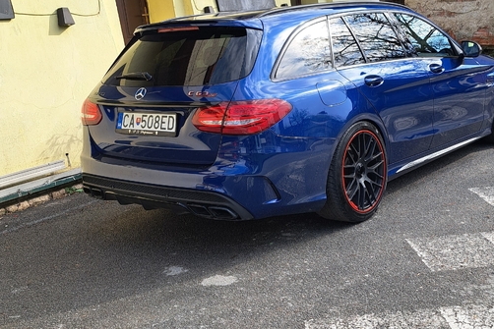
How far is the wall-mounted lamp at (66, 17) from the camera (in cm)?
730.5
